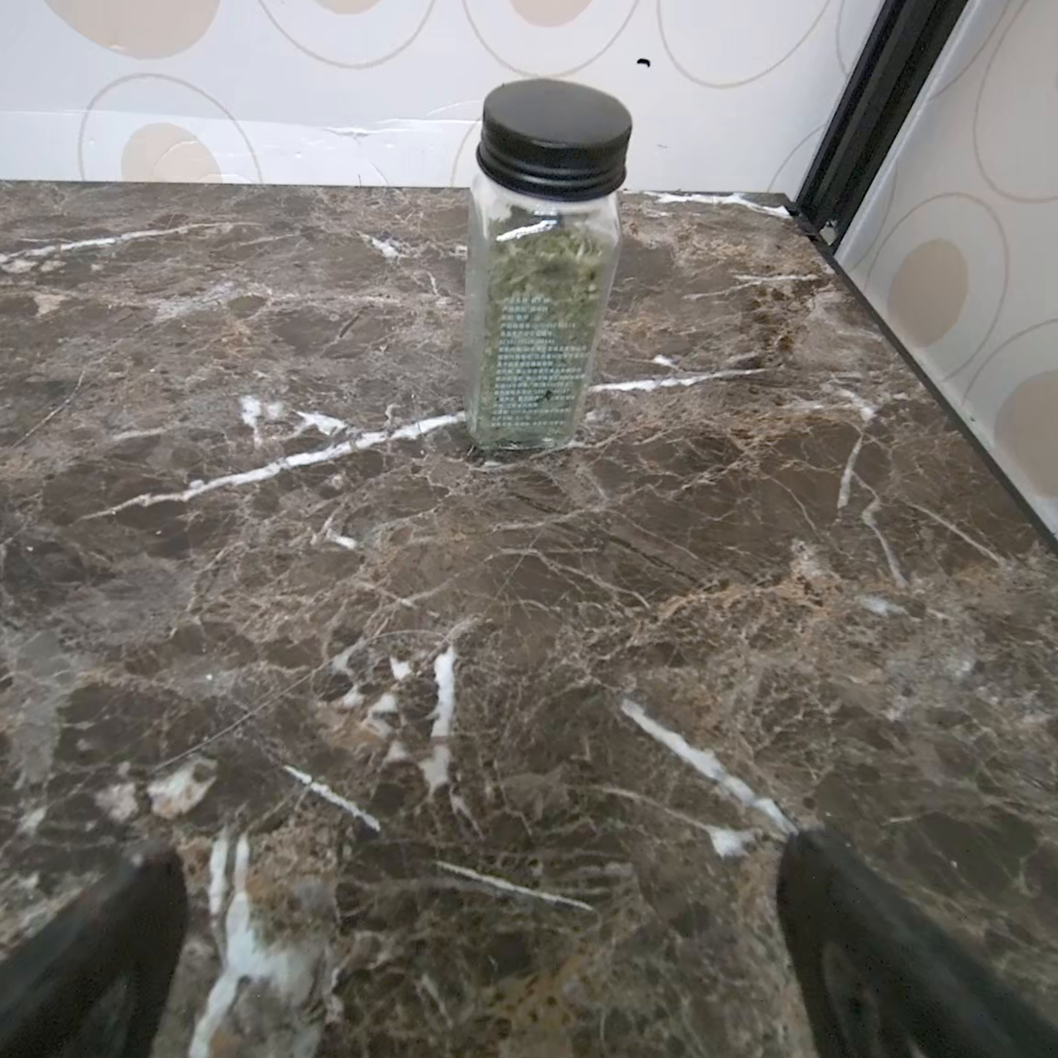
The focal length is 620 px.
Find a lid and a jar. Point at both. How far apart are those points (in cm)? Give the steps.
Lid: pixel (555, 132), depth ≈ 16.5 cm
Jar: pixel (543, 212), depth ≈ 17.4 cm
Offset in the image plane ≈ 1.6 cm
Depth offset = 17.4 - 16.5 = 0.9 cm
Total distance = sqrt(offset in the image plane^2 + depth offset^2) = sqrt(1.6^2 + 0.9^2) = 1.8 cm
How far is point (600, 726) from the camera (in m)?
0.181
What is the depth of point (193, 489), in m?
0.220
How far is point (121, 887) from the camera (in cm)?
8.1
